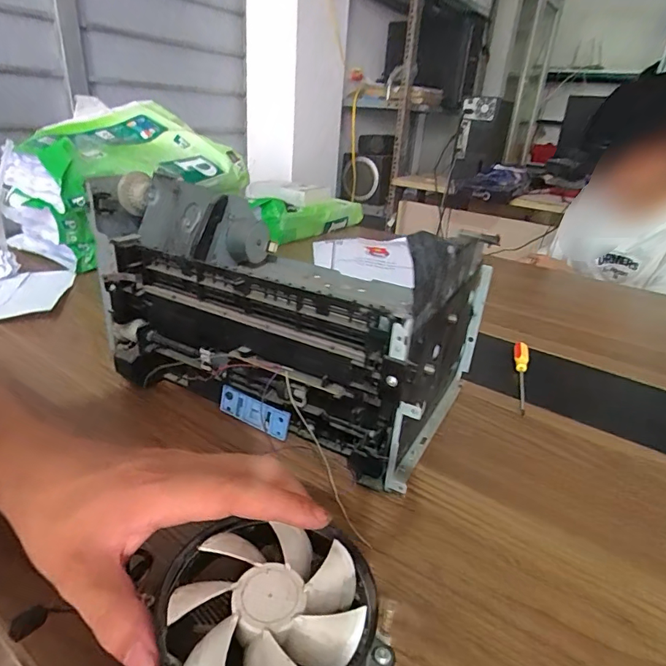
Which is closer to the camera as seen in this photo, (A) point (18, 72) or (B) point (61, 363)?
(B) point (61, 363)

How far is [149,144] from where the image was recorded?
79.1 centimetres

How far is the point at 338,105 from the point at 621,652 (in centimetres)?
159.7

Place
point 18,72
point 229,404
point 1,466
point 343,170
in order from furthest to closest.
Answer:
1. point 343,170
2. point 18,72
3. point 229,404
4. point 1,466

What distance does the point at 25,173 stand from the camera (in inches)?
28.16

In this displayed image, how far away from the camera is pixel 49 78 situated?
1.206 metres

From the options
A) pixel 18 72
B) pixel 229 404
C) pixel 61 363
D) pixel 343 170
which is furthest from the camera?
pixel 343 170

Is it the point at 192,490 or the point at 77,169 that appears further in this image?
the point at 77,169

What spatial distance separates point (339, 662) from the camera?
183 millimetres

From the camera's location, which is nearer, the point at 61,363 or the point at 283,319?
the point at 283,319

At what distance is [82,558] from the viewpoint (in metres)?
0.201

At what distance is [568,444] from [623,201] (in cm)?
90.2

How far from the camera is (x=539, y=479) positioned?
14.46 inches

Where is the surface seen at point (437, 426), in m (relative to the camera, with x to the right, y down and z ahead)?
(0.097, 0.087, 0.423)

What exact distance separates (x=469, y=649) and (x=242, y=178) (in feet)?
2.651

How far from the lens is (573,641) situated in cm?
25.5

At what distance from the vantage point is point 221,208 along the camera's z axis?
48.5cm

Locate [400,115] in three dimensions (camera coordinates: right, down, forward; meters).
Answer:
(0.288, -0.931, 1.973)

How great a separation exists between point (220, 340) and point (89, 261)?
1.524ft

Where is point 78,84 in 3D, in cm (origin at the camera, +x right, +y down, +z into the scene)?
(-68.5, -67.0, 123.6)

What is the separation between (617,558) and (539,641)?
95 mm

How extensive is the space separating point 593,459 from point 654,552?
0.094 meters

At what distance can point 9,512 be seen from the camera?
225 millimetres
